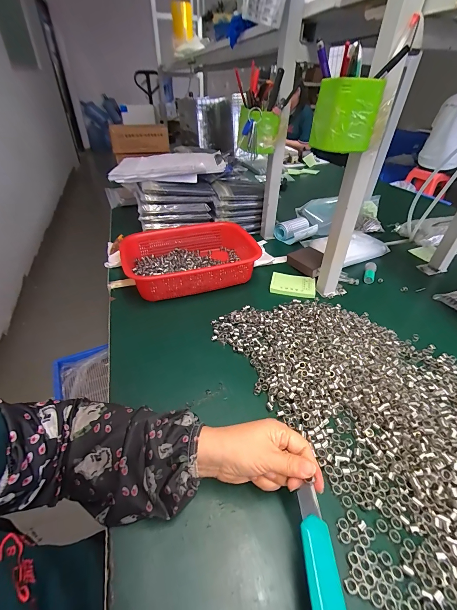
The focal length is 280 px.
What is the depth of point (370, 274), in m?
0.632
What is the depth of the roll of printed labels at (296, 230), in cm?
80.6
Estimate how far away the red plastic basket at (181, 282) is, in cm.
62.0
